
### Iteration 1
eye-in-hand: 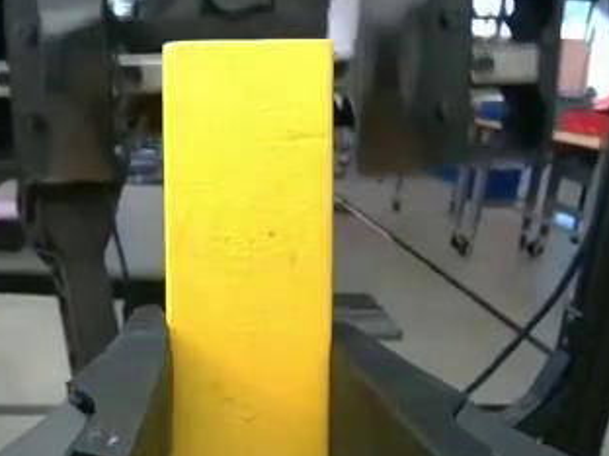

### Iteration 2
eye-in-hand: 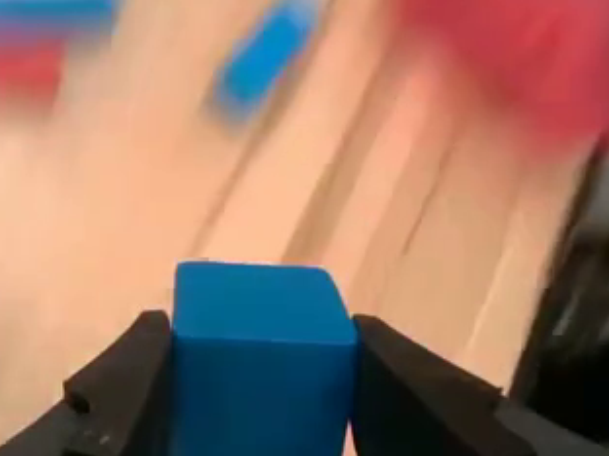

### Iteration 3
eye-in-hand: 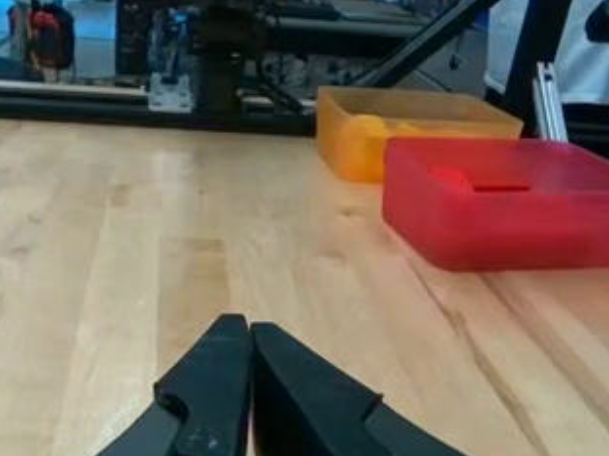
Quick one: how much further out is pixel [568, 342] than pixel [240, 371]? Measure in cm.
It's 35.1 centimetres farther away.
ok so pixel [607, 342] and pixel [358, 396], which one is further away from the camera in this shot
Pixel [607, 342] is the farther one.
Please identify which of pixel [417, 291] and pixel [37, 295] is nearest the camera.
Pixel [37, 295], it seems.
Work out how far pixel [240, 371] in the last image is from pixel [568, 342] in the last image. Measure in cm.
Roughly 39.5 centimetres in a straight line.
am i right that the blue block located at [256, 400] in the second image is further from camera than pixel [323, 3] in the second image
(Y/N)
N.
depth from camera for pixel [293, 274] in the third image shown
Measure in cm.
That's 46.0 centimetres.
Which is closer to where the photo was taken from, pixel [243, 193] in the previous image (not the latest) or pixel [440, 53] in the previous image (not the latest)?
Pixel [243, 193] in the previous image (not the latest) sits closer.
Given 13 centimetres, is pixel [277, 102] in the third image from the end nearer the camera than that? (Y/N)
Y.
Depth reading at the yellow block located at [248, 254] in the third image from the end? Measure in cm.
It's roughly 9.1 centimetres from the lens.
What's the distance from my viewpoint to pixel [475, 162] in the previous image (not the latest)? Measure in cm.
Pixel [475, 162] in the previous image (not the latest) sits about 43.8 centimetres away.
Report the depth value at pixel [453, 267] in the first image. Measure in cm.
Looks like 433.1 centimetres.
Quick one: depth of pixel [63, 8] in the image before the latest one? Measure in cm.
Estimated at 27.9 centimetres.
